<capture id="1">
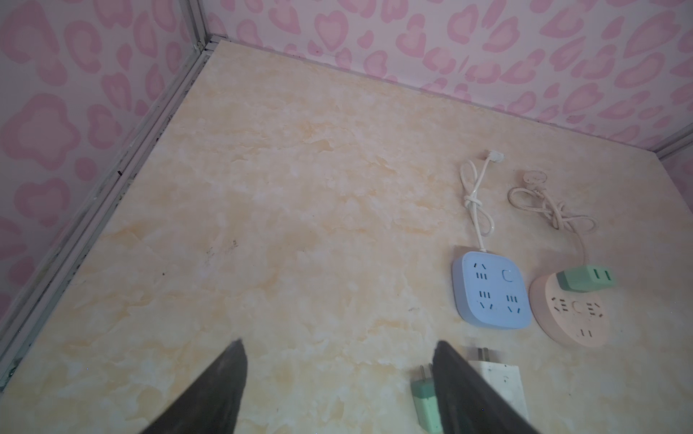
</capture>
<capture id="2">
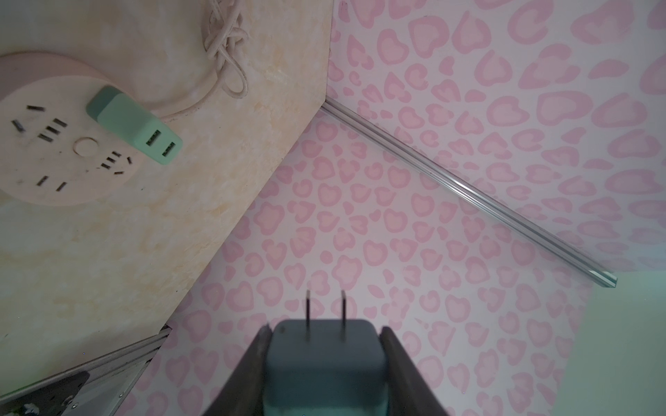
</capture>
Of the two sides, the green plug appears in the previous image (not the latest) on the right.
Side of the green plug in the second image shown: left.
